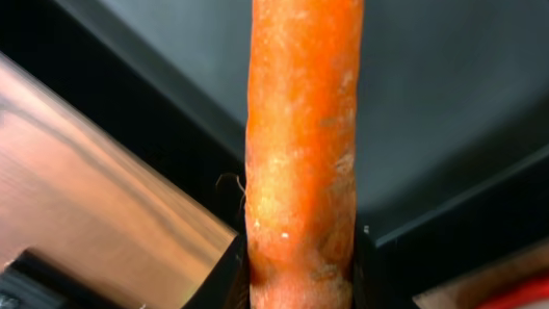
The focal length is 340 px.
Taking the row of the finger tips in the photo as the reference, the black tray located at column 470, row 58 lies above it.
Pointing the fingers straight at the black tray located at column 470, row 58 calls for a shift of 7.9 centimeters to the right and 3.4 centimeters up.
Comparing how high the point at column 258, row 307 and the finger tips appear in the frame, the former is lower.
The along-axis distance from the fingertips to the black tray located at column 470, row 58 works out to 8.6 centimeters.
